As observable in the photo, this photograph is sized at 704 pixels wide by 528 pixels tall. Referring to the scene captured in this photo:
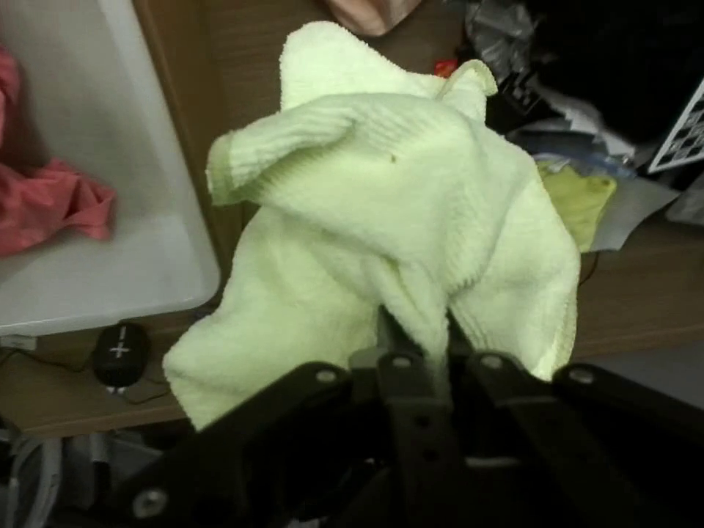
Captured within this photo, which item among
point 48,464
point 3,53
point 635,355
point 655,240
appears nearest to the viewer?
point 3,53

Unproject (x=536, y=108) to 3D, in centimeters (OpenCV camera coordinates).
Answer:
(24.6, -20.9, 74.0)

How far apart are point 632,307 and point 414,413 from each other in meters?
1.152

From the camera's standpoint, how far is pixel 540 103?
733mm

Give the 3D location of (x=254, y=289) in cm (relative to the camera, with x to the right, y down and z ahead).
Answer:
(-2.9, 0.8, 16.1)

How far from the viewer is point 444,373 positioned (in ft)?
0.475

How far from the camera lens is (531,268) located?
0.162 m

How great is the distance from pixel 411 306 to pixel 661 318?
118.0 cm

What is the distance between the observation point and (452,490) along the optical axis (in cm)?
7.9

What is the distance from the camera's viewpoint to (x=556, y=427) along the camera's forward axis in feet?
0.322

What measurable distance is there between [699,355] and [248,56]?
1185 millimetres

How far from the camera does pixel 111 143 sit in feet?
1.416

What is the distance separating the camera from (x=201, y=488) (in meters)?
0.085

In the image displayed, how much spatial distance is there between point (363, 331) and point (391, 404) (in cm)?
5.5

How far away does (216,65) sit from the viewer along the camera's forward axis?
66.6 centimetres

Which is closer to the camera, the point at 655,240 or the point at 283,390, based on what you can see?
the point at 283,390

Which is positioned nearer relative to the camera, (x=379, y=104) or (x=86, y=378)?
(x=379, y=104)

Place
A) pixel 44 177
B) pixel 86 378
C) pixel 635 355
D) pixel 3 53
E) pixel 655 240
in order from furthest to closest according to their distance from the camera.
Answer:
1. pixel 635 355
2. pixel 86 378
3. pixel 655 240
4. pixel 44 177
5. pixel 3 53

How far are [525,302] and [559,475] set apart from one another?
0.264 ft

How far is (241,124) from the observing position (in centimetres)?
73.0

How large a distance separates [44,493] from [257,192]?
1.886 meters

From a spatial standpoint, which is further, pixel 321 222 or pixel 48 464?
pixel 48 464

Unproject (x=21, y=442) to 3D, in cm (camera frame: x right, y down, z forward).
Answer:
(-153.4, 83.0, 240.5)
